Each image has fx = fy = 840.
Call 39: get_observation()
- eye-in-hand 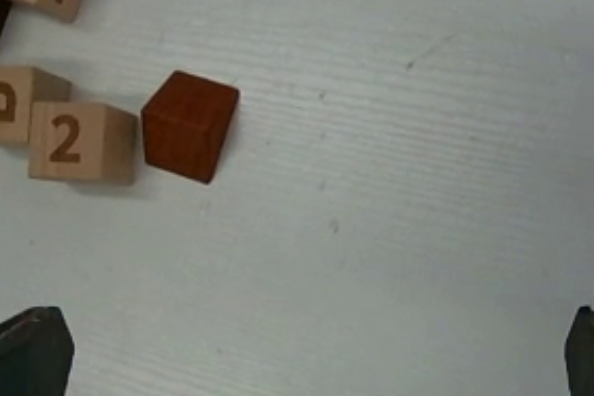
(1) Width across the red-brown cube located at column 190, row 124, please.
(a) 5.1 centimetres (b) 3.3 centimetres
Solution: (b)
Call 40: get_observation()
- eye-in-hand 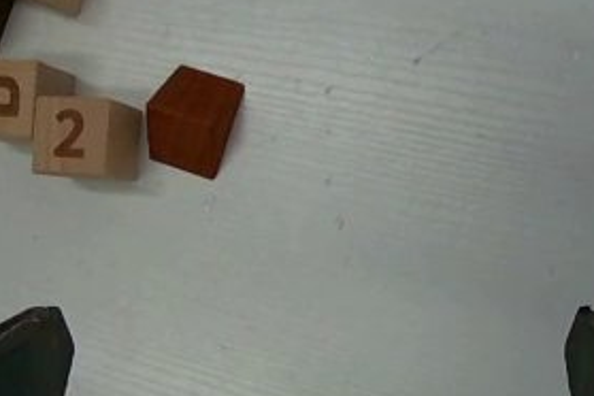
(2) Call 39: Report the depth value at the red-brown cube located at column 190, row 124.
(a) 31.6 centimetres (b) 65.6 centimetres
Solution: (a)
